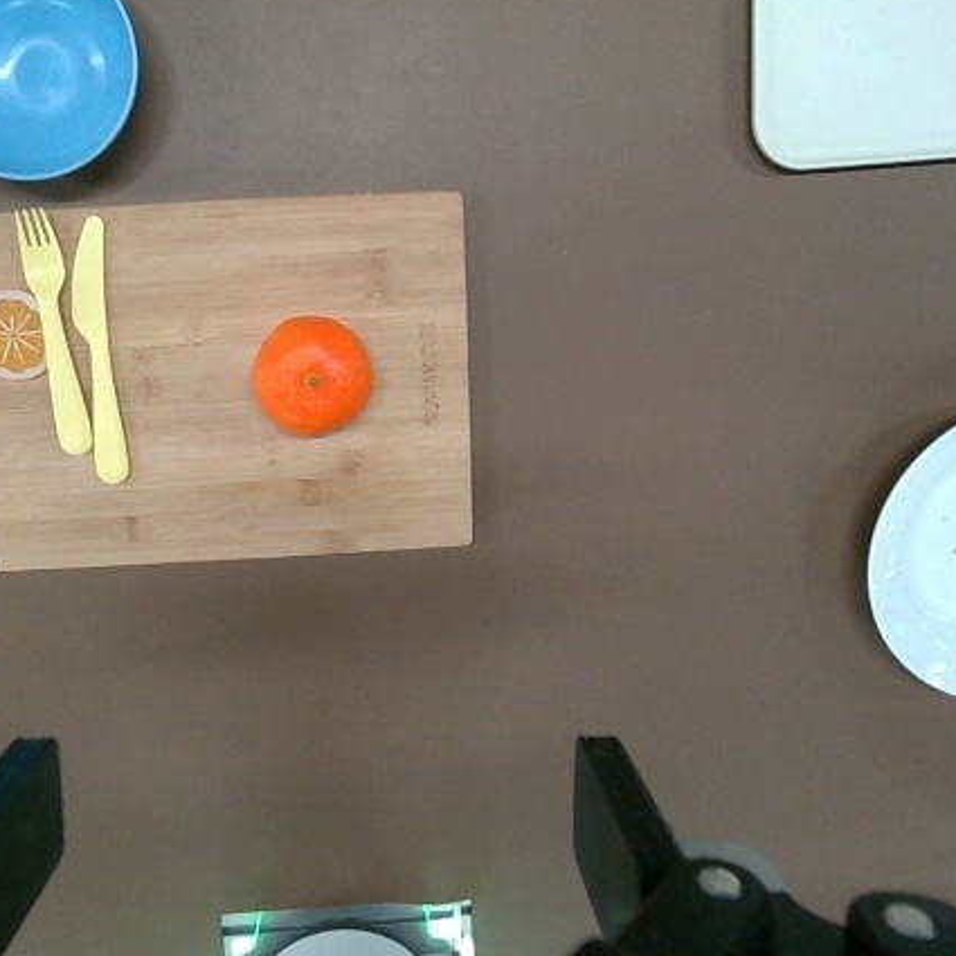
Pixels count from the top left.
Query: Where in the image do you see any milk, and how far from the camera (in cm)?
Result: Not in frame
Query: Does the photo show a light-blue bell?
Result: No
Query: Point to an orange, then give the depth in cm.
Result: <313, 374>, 52 cm
